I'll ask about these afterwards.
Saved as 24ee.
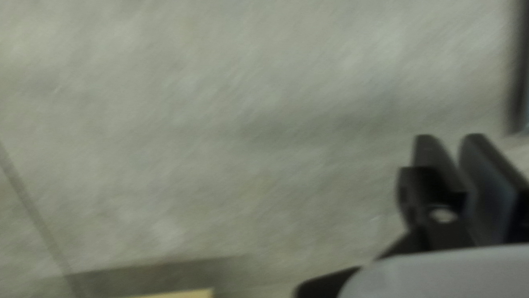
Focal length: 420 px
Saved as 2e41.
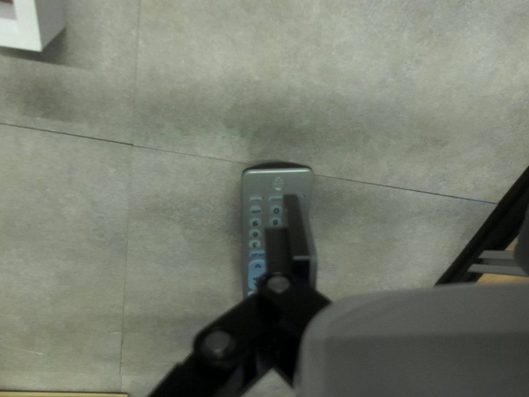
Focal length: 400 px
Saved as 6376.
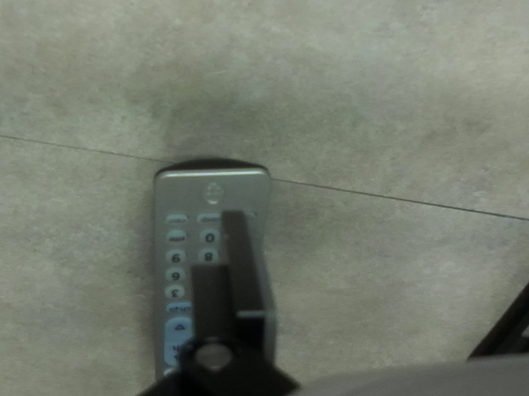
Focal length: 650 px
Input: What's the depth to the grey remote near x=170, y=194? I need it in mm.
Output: 262 millimetres or so.
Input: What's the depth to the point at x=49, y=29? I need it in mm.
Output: I'd estimate 238 millimetres.
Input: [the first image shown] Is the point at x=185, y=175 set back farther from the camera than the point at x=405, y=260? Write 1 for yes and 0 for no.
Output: 1
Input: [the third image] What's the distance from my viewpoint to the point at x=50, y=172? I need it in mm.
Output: I'd say 277 millimetres.
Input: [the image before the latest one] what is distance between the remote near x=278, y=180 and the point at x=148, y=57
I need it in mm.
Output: approx 110 millimetres
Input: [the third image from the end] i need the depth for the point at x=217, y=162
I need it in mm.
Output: Approximately 358 millimetres.
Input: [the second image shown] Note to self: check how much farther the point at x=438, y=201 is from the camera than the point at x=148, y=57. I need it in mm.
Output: Depth difference is 95 millimetres.
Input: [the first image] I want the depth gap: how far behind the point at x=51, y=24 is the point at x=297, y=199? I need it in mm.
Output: Approximately 102 millimetres.
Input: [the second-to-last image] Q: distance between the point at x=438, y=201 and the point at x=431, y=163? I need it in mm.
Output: They're about 43 millimetres apart.
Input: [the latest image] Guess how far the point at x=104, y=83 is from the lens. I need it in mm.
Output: 255 millimetres, roughly.
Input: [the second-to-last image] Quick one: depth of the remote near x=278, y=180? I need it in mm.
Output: Maybe 266 millimetres.
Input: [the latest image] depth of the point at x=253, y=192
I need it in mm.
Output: Somewhere near 273 millimetres.
